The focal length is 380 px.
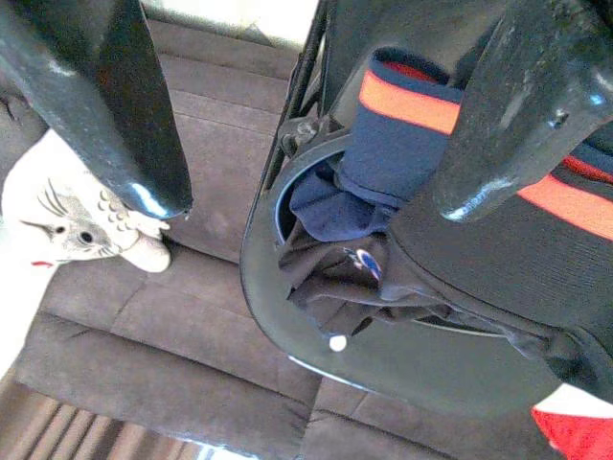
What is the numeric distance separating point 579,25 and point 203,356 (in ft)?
3.551

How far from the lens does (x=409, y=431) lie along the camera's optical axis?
3.107 feet

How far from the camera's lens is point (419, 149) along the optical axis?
7.13 inches

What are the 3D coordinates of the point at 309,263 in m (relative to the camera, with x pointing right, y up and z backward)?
(0.003, -0.022, -0.291)

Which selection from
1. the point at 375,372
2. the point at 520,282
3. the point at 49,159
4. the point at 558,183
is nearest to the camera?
the point at 558,183

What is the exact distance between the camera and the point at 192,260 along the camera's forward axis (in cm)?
105.1

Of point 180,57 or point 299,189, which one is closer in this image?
point 299,189

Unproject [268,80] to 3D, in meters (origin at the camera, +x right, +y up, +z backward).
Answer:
(-0.076, 0.307, -0.764)

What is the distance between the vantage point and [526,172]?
0.074 m

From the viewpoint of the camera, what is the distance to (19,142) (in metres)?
0.724

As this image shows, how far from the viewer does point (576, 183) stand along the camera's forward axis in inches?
5.76

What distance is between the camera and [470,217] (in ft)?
0.318

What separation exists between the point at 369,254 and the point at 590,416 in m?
0.655

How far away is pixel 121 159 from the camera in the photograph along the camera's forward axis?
0.230ft

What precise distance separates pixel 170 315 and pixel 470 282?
0.959 meters

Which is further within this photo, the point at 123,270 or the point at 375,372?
the point at 123,270

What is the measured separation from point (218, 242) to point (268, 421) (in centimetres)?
49.0

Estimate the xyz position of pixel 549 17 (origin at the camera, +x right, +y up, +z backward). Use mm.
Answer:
(39, 35, -61)

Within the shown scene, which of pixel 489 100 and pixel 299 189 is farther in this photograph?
pixel 299 189

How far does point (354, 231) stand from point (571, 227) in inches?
4.60

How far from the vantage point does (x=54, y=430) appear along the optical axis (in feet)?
3.712

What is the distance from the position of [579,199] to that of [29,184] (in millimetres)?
882

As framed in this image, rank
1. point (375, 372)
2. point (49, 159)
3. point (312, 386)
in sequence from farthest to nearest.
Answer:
point (312, 386), point (49, 159), point (375, 372)
